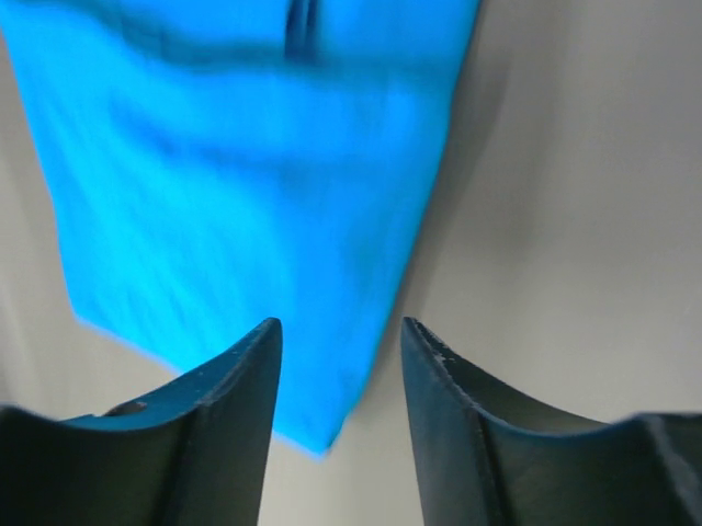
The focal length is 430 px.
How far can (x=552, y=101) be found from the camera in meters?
0.146

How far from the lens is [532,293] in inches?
6.86

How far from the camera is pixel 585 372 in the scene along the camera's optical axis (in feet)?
0.581

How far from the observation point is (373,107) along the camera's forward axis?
0.528ft

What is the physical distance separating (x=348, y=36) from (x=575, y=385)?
6.60 inches

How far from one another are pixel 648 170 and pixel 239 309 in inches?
7.04

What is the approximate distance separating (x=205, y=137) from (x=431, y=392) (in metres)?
0.155

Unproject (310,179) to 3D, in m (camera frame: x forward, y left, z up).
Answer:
(0.180, 0.017, 0.037)

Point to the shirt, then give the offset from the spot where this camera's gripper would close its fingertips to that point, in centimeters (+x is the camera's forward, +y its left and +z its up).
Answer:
(252,208), offset (4.1, 4.0, 4.6)

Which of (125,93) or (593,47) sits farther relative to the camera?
(125,93)

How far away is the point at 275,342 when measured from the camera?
0.132 metres

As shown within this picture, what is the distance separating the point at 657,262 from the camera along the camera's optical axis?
151 mm

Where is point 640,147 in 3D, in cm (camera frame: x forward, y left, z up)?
(14.1, -9.6, 4.0)

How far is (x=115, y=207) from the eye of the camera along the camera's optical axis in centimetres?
23.8

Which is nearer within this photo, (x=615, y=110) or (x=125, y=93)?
(x=615, y=110)

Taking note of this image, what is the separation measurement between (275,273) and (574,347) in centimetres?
13.1

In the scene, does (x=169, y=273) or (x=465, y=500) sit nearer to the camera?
(x=465, y=500)

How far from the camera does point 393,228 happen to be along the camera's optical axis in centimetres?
18.0
